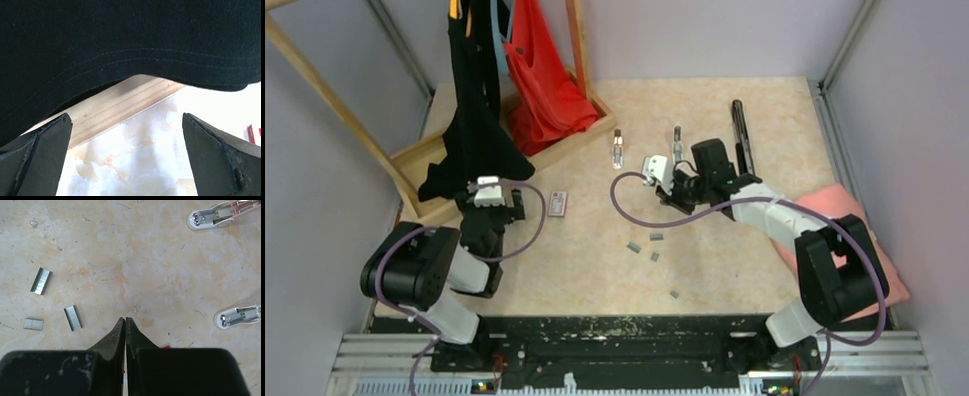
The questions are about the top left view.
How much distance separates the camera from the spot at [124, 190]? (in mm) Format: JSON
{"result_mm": 190}

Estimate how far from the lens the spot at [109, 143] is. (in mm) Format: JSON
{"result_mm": 219}

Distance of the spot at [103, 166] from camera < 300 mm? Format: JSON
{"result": true}

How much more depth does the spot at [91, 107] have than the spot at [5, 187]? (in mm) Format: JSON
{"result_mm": 116}

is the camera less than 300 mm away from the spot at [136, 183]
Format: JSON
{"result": true}

